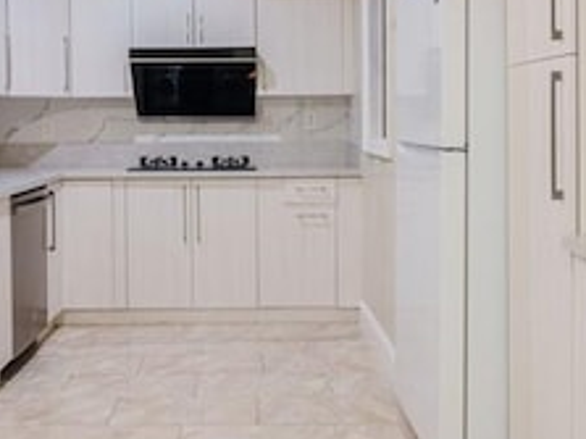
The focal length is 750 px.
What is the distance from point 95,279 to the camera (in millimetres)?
4357

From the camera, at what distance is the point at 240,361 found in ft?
12.6

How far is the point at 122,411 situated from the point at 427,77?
1.87m

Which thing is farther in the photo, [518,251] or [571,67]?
[518,251]

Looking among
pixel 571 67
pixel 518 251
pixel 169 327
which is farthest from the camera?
pixel 169 327

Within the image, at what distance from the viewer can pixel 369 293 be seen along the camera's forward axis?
13.7 ft

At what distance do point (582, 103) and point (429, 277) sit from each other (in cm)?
82

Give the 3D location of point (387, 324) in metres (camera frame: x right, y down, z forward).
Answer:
(0.45, 0.49, 3.69)

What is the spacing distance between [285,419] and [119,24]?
8.81 feet

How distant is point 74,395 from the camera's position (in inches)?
132

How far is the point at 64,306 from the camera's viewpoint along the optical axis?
14.3 feet

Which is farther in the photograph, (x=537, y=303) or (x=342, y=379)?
(x=342, y=379)

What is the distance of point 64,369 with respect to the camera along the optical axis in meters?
3.69

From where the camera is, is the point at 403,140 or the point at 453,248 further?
the point at 403,140

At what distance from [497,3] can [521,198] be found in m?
0.59

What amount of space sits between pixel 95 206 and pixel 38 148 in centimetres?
87

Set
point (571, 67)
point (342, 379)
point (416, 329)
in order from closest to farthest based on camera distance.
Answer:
point (571, 67) → point (416, 329) → point (342, 379)

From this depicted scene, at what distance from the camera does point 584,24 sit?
6.10ft

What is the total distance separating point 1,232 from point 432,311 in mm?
1927

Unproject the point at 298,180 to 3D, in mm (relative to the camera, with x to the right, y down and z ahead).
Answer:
(23, -241, 4344)

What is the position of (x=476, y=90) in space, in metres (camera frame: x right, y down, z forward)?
(0.56, -0.40, 2.28)

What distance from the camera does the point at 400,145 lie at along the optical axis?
2.89 metres

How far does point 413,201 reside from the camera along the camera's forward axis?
106 inches
